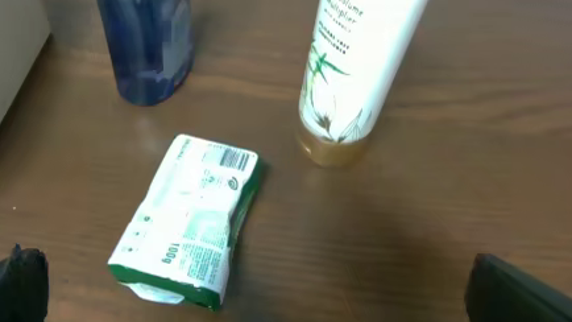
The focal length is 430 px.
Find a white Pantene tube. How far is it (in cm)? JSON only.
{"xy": [377, 13], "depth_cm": 19.0}
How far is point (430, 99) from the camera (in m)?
0.326
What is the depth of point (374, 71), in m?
0.215
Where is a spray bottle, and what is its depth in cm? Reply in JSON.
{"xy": [143, 13], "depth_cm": 24.9}
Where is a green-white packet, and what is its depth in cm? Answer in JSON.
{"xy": [189, 222], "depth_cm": 20.9}
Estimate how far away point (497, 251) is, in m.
0.243
